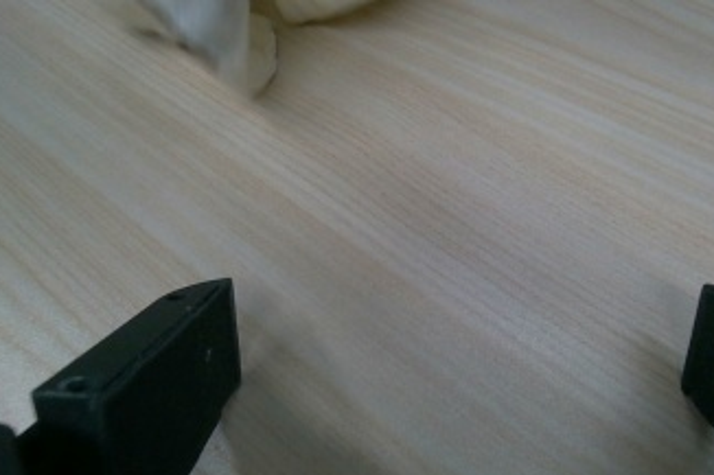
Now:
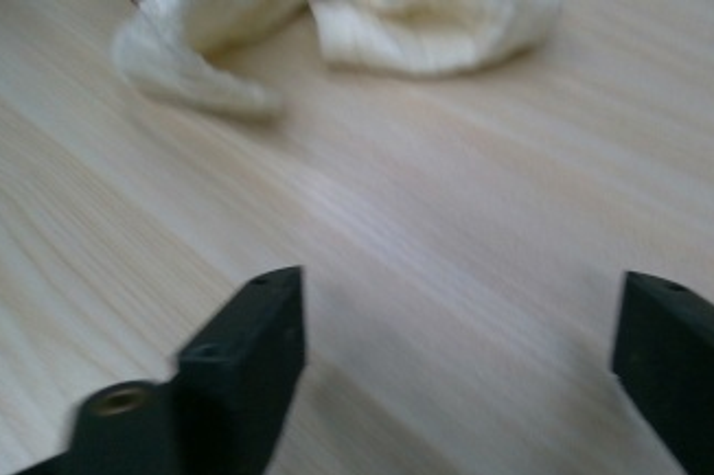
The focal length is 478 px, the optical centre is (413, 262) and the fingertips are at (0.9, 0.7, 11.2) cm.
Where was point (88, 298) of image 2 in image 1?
[18, 277]
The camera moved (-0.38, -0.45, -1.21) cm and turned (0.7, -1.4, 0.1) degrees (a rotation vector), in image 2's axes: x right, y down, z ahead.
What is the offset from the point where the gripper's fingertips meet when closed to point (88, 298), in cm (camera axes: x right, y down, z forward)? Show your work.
Match in image 1: (18, 277)
Lens distortion: small
With the camera's turn undone = (18, 277) rotated by (-0.7, 1.4, -0.1) degrees = (37, 283)
Parallax in x = 37 − 88 = -51 px
Pixels from centre = 37 − 413 = -376 px
Depth = (focal length × move right − pixels from centre × move ahead) ÷ parallax = (478 × (-0.38) − (-376) × (-1.21)) ÷ (-51) = (-181.64 − 454.96) ÷ (-51) = -636.6 ÷ (-51) = 12.5 cm
Right of the camera = (x − centre x) × depth ÷ focal length = (88 − 413) × 12.5 ÷ 478 = -8.5 cm
Down from the camera = (y − centre y) × depth ÷ focal length = (298 − 262) × 12.5 ÷ 478 = 0.9 cm
From the fingertips = (right, down, depth) − fingertips = (-8.5, 0.9, 12.5) − (0.9, 0.7, 11.2) = (-9.4, 0.2, 1.3) cm
Is that point where the fingertips would close? no
